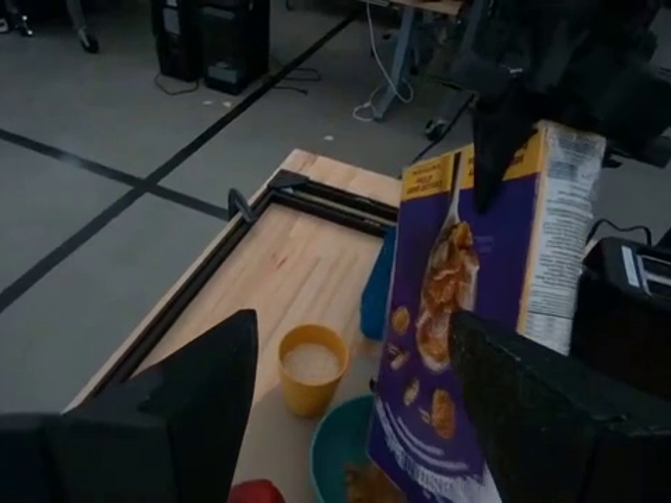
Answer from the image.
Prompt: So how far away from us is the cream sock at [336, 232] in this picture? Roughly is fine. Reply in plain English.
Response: I don't see a cream sock.

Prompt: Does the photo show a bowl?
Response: Yep

